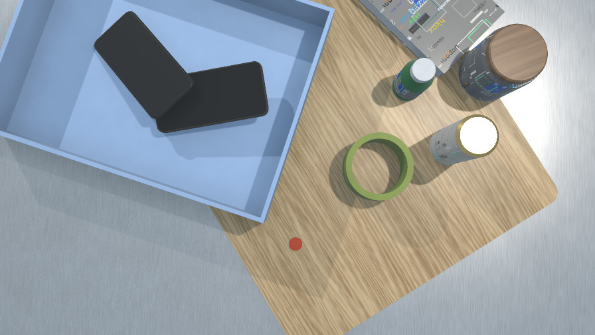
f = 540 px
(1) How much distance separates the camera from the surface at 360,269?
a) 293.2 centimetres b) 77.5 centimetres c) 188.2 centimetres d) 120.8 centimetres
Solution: b)
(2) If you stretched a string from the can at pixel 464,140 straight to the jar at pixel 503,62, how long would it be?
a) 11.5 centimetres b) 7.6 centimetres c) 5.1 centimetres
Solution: a)
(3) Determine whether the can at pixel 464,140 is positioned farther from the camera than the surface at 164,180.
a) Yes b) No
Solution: b)
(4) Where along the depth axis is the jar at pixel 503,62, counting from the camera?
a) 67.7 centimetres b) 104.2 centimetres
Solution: a)
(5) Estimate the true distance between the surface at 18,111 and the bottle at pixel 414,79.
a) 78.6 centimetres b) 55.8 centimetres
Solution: b)
